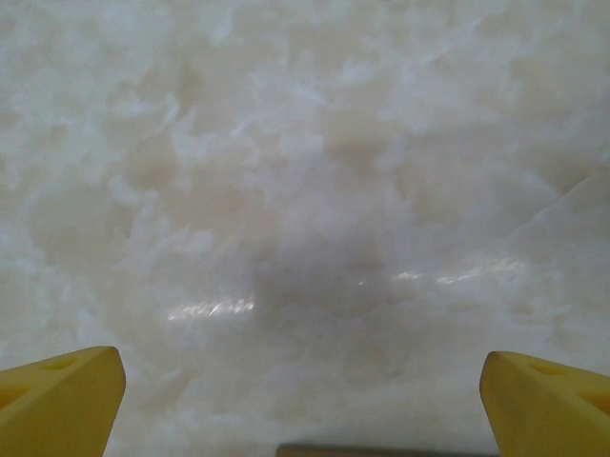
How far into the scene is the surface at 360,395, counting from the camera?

roughly 22.9 centimeters

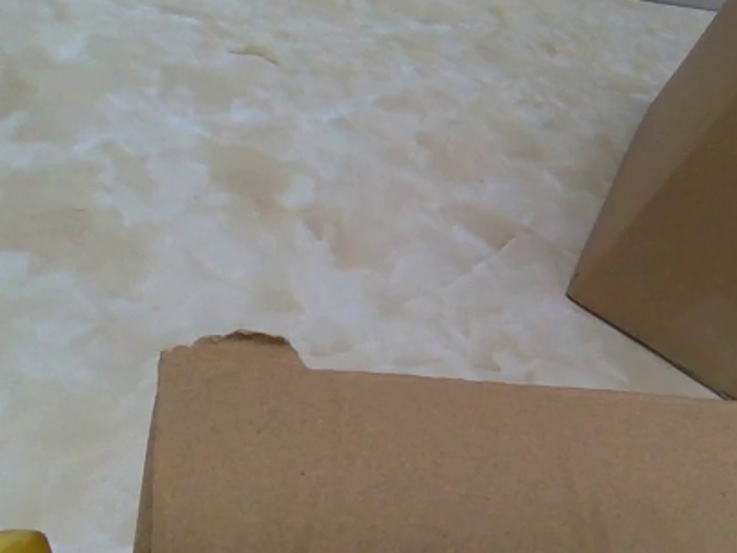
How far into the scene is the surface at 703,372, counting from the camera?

roughly 34.9 centimeters

